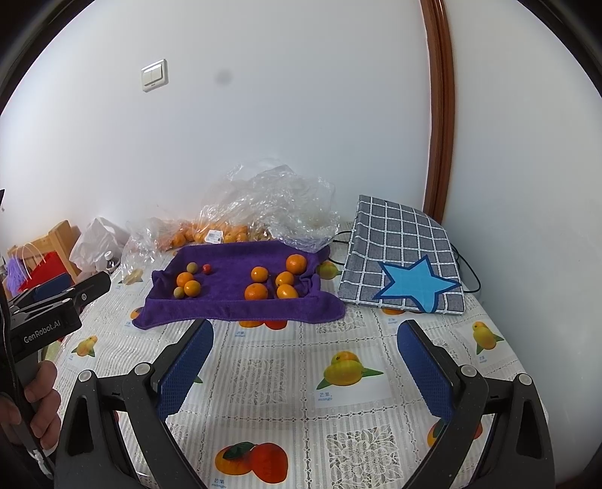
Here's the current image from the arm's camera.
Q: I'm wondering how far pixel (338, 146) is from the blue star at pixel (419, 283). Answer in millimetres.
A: 418
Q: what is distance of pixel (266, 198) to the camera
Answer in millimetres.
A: 602
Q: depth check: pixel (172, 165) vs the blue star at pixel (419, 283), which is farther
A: pixel (172, 165)
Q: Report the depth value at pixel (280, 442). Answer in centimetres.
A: 20.0
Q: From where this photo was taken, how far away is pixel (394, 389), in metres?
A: 0.247
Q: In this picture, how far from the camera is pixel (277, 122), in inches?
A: 21.3
